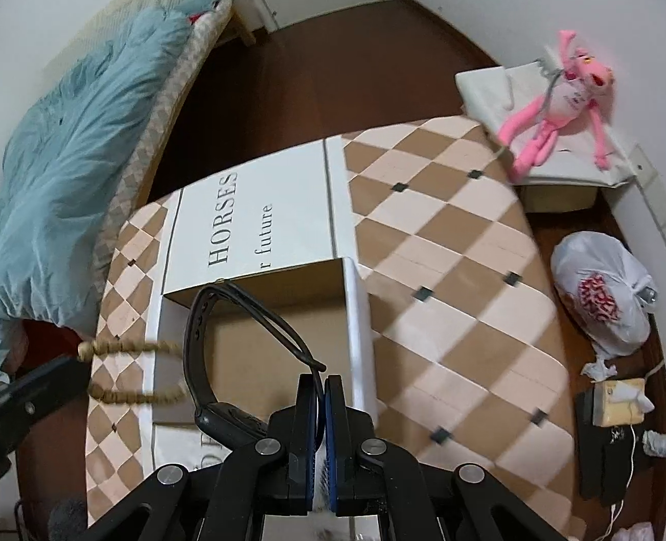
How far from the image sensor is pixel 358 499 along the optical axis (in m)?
0.060

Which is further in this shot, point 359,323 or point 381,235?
point 381,235

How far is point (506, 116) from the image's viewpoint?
0.634 m

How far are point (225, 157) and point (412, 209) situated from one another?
1.087m

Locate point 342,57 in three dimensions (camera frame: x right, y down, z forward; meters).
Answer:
(0.060, -1.058, 1.304)

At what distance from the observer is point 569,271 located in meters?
0.538

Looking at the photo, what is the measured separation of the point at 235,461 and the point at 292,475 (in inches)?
0.58

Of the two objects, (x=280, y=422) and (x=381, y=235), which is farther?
(x=381, y=235)

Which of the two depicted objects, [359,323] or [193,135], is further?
[193,135]

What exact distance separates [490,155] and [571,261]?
16.97 inches

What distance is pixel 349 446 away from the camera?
75 mm

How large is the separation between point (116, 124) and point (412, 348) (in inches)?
28.44

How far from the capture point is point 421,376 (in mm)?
236

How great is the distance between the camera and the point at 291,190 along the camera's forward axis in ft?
1.183

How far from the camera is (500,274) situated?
25.1 cm

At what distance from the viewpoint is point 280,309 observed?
29.5 cm

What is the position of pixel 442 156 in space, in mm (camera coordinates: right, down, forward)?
(122, -129, 322)

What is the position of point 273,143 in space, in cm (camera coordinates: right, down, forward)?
(-21.9, -48.8, 112.4)

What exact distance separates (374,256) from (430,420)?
155 mm

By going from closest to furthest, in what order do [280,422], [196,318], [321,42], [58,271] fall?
[280,422]
[196,318]
[58,271]
[321,42]

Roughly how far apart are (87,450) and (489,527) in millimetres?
491

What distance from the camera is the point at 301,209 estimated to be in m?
0.343

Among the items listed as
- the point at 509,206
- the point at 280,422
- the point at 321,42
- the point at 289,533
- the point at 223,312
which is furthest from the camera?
the point at 321,42
